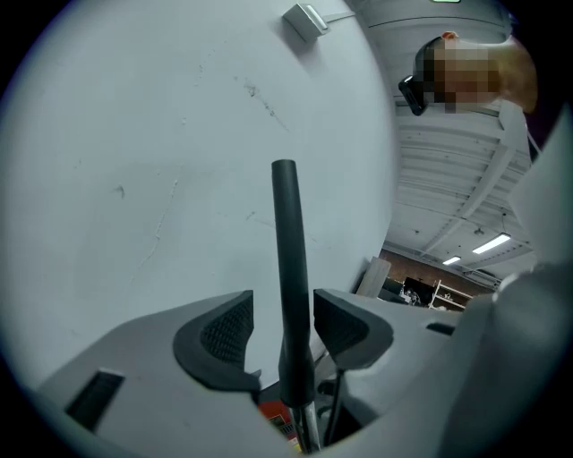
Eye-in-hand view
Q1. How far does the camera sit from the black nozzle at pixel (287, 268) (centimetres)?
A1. 9.1

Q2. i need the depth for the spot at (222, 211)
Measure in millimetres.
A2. 166

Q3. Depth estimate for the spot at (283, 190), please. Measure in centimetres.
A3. 9.3

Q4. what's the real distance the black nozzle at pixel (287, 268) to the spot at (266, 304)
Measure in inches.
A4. 9.2

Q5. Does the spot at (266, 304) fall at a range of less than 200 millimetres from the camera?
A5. No.

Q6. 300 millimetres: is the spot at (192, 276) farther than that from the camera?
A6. No.

